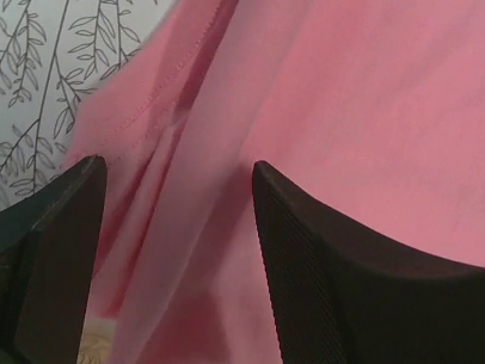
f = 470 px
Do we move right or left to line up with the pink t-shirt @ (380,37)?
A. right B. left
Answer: A
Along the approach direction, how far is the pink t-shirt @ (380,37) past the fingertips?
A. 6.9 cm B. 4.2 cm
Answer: B
